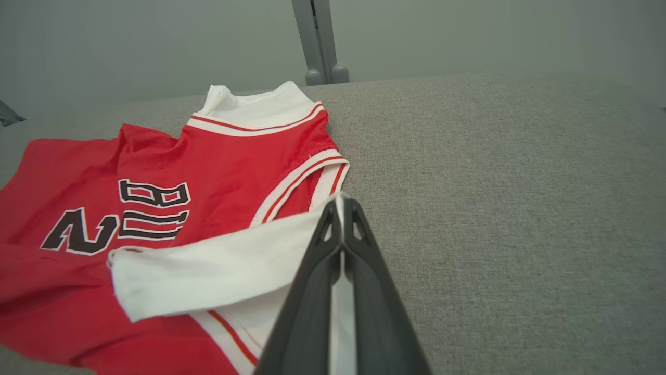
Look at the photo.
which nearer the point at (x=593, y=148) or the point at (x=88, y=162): point at (x=593, y=148)
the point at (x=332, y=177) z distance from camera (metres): 0.213
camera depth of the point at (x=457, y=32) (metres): 0.502
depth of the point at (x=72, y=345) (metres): 0.147
